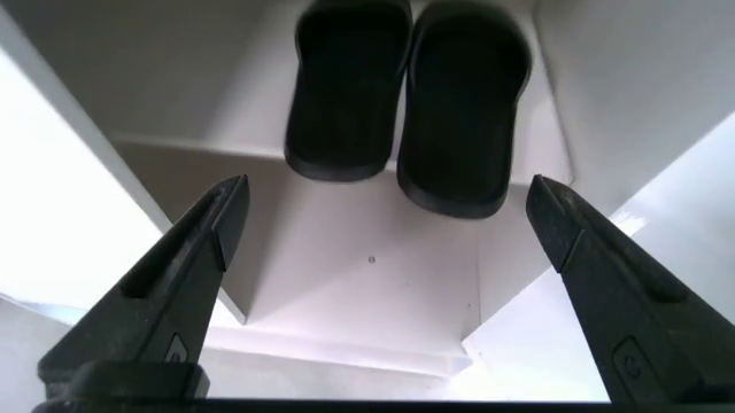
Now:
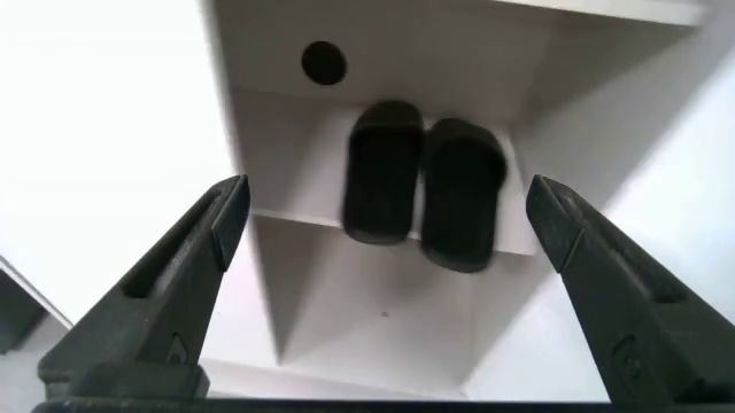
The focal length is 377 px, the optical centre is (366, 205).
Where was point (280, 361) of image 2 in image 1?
[245, 320]
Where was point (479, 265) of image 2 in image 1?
[486, 208]
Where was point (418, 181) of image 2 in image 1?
[402, 87]
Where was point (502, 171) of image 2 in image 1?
[524, 69]
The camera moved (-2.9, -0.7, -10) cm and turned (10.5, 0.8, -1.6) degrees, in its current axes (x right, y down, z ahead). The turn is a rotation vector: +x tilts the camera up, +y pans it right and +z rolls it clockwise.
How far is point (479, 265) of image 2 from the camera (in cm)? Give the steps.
Match in image 1: (486, 208)
Lens distortion: small
Without the rotation = (486, 208) rotated by (-10.5, -0.8, 1.6) degrees = (481, 281)
Disparity in y = 281 - 265 = 16 px
Pixels from centre = 281 - 205 = 76 px
Depth = (focal length * move down - pixels from centre * move ahead) / disparity = (377 * (-0.7) - 76 * (-10)) / 16 = (-263.9 - (-760)) / 16 = 496.1 / 16 = 31.0 cm
